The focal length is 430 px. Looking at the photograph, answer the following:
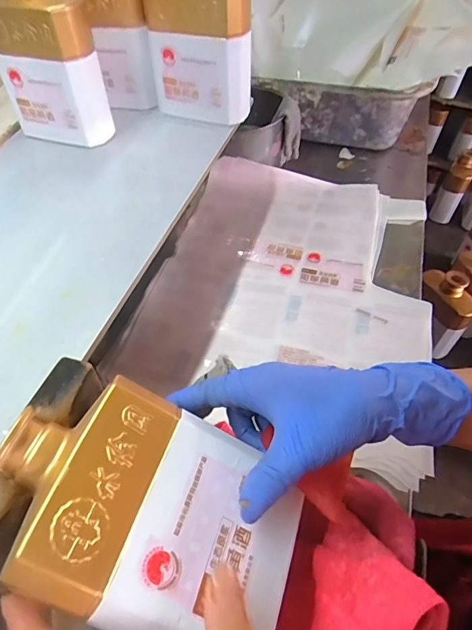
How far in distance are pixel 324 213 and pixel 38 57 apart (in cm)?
37.4

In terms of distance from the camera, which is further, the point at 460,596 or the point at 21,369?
the point at 21,369

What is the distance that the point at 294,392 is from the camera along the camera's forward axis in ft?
0.85

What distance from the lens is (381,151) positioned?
670 millimetres

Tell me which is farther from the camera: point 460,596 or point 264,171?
point 264,171

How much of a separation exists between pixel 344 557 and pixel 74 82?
0.47 meters

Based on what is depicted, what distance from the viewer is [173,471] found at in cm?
23.0

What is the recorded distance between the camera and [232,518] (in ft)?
0.77

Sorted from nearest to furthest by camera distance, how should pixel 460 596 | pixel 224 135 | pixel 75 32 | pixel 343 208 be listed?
pixel 460 596, pixel 75 32, pixel 224 135, pixel 343 208

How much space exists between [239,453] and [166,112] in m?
0.43

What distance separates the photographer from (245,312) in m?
0.46

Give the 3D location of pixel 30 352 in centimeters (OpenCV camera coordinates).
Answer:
(-29.3, 5.4, 59.7)

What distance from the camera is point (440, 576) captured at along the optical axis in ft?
1.23

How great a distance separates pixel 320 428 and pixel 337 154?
0.56 meters

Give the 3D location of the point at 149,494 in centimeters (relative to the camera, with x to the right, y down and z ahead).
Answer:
(-4.5, 9.3, 22.0)

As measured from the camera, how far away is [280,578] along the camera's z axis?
233 mm

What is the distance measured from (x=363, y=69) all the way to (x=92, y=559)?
713 millimetres

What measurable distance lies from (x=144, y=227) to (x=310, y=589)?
51.2cm

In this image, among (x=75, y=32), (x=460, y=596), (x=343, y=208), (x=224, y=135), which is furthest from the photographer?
(x=343, y=208)

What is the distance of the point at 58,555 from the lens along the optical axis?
0.19m

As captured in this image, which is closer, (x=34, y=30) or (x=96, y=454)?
(x=96, y=454)

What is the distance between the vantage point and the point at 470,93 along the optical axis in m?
1.12

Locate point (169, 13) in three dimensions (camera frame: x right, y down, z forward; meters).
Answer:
(-0.069, -0.313, 0.434)
